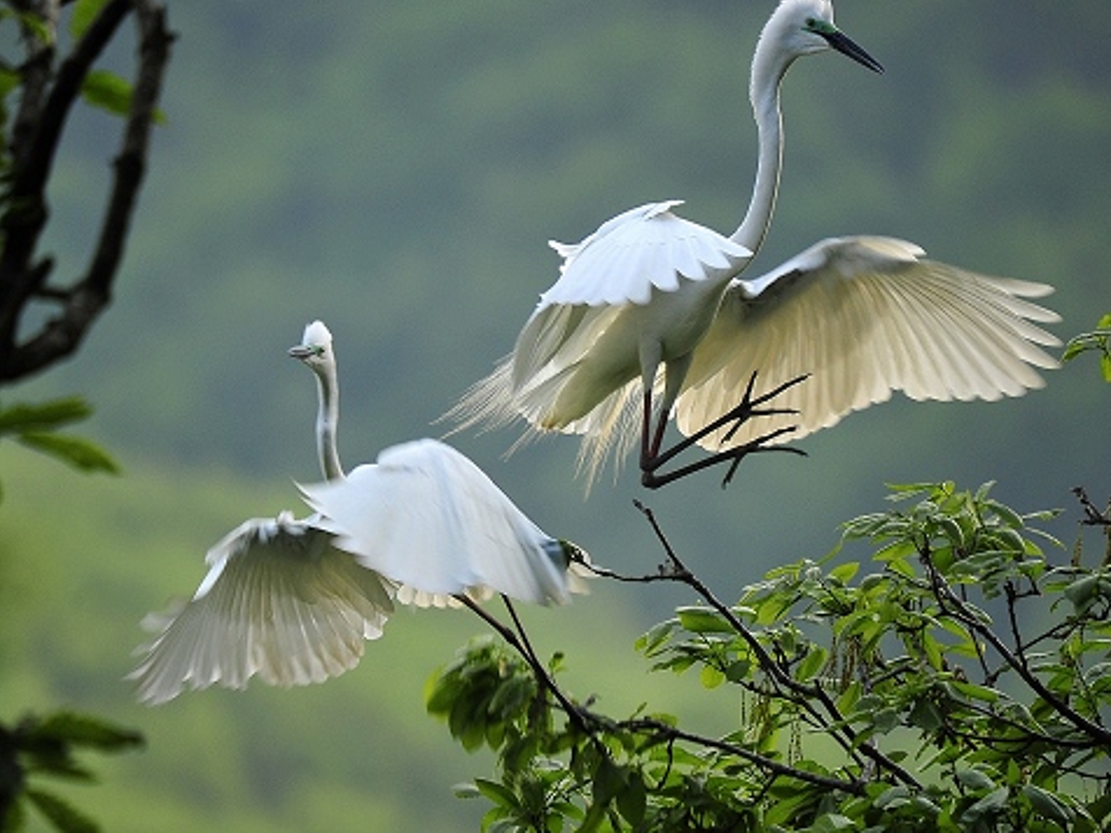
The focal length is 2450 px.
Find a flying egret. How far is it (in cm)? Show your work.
Pixel: (759, 325)
Edge pixels: (446, 414), (1049, 288)
Size in pixels = √((1049 − 446)² + (414 − 288)²) = 616 px
Real size ≈ 89.7 cm
Depth = focal length × real size ÷ size in pixels = 2450 × 89.7 ÷ 616 = 356.8 cm
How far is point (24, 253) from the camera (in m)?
1.667
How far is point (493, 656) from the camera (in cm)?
274.3
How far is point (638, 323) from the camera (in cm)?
338.6
